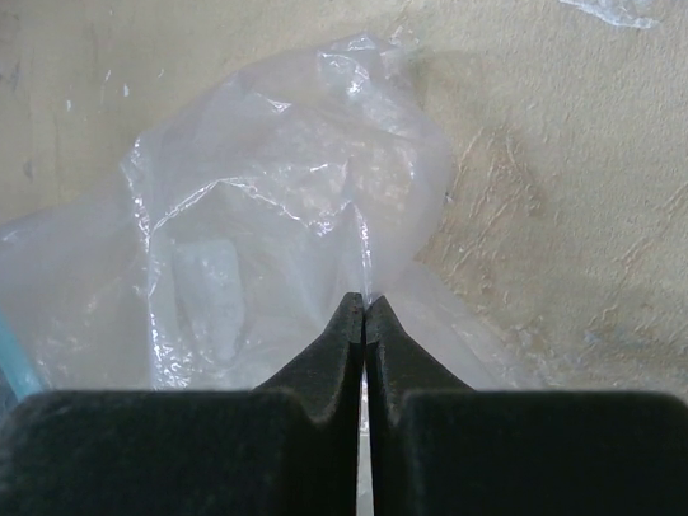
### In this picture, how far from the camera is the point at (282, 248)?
Around 22.8 cm.

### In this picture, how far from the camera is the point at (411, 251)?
Around 20.1 cm.

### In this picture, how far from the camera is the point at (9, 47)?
Around 39.2 cm.

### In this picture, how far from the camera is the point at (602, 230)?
Around 15.9 cm.

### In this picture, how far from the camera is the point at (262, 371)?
Around 23.7 cm.

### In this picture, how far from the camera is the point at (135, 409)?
Around 3.5 cm.

